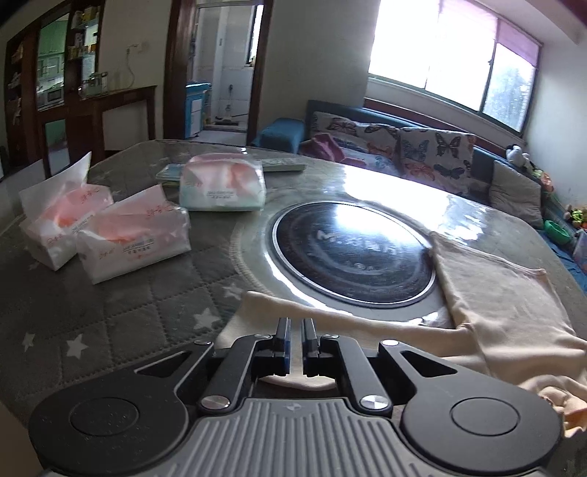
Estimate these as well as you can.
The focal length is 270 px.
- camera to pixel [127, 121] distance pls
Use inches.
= 74.4
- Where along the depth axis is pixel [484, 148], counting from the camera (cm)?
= 201.2
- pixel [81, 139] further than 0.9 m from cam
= yes
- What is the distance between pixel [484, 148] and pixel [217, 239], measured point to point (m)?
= 2.764
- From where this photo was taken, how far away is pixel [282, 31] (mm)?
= 1466
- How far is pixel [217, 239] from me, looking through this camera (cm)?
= 32.4
